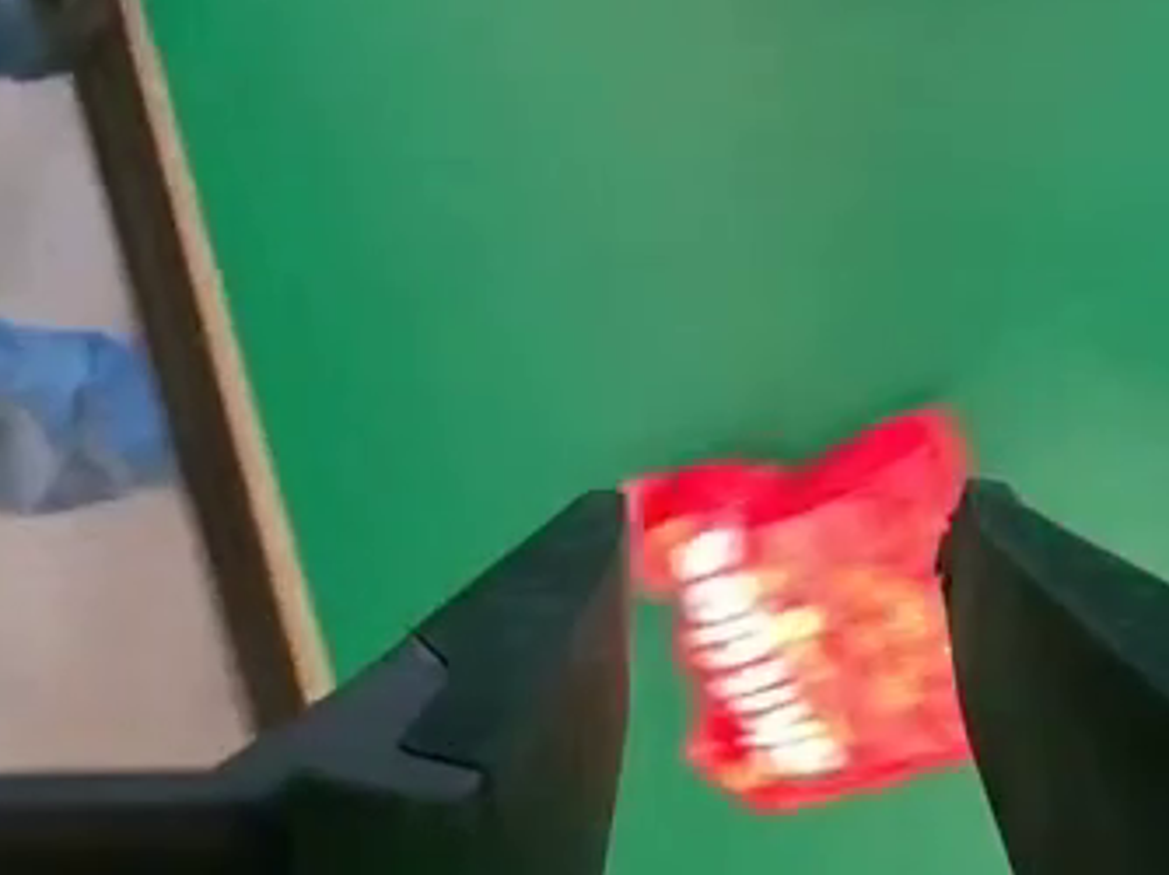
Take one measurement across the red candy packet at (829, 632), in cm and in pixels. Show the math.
Real span: about 6.8 cm
Edge pixels: (791, 471), (867, 788)
Span in pixels = sqrt((867 - 791)^2 + (788 - 471)^2) = 326 px
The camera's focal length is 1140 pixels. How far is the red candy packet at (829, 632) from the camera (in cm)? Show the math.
Depth = focal length * real span / span in pixels = 1140 * 6.8 / 326 = 23.8 cm
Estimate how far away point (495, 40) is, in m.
0.245
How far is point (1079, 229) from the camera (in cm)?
21.5
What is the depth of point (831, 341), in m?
0.231
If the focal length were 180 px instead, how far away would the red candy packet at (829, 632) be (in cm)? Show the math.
Depth = focal length * real span / span in pixels = 180 * 6.8 / 326 = 3.8 cm
